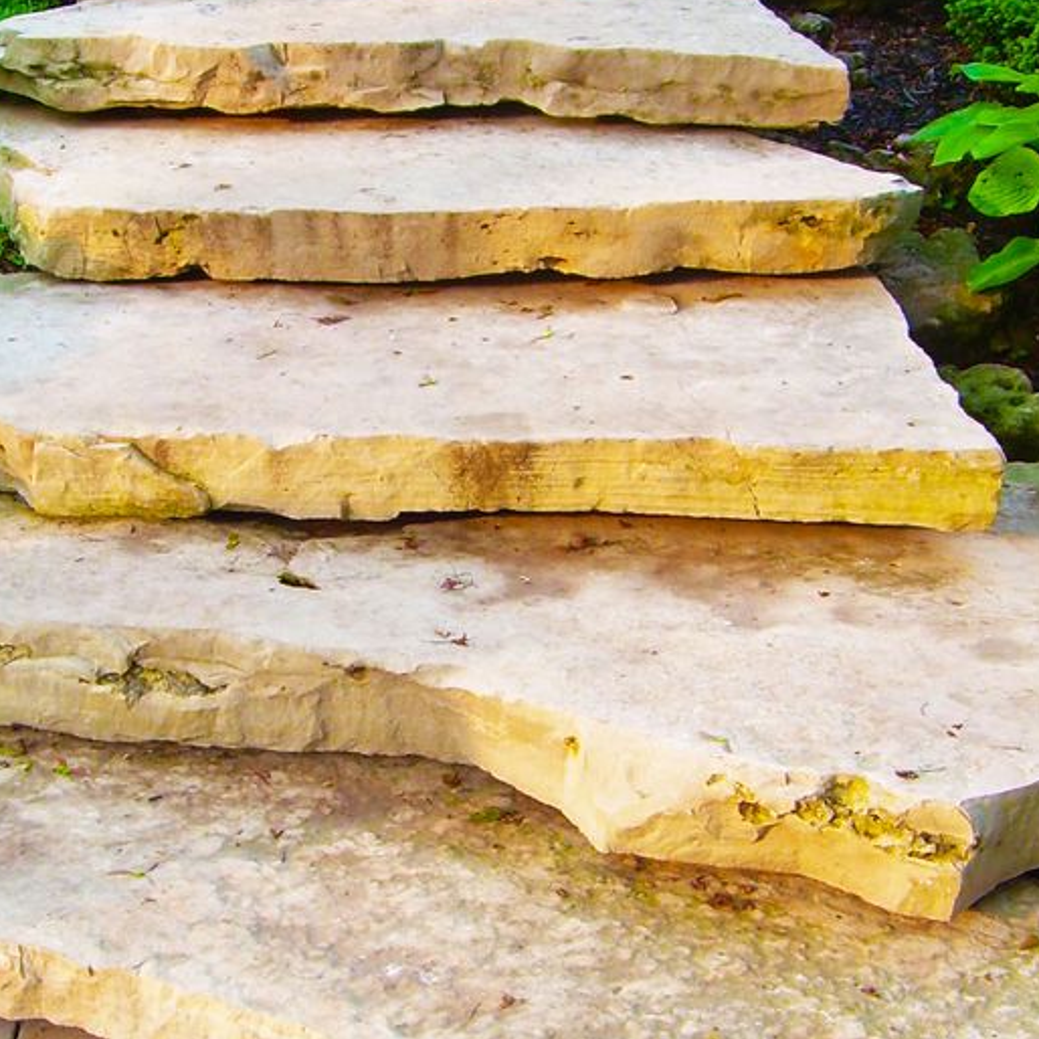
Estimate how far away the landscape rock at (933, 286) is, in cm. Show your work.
Edges: (911, 233), (975, 345)
Actual size ≈ 27.4 cm
Size in pixels = √((975 - 911)² + (345 - 233)²) = 129 px
Focal length ≈ 2030 px
Distance = focal length · actual size / size in pixels = 2030 · 27.4 / 129 = 431.2 cm
